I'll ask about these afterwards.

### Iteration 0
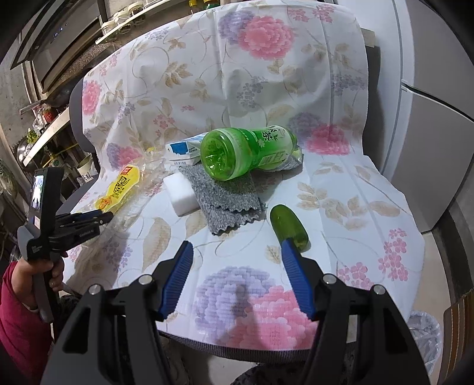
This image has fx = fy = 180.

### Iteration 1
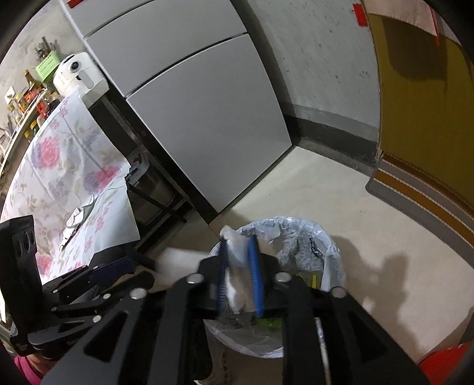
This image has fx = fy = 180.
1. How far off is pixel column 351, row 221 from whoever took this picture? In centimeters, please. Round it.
54
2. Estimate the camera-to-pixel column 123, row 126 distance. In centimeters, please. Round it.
53
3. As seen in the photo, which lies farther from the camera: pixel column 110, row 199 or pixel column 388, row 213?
pixel column 388, row 213
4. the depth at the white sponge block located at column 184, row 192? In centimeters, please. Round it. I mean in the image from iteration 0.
25
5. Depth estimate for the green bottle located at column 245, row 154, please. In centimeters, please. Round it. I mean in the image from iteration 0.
21
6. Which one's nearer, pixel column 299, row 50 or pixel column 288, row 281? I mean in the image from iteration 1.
pixel column 288, row 281
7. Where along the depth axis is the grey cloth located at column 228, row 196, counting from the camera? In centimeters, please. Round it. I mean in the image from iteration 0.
24
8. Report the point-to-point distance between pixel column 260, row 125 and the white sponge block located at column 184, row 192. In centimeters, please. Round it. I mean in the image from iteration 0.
23
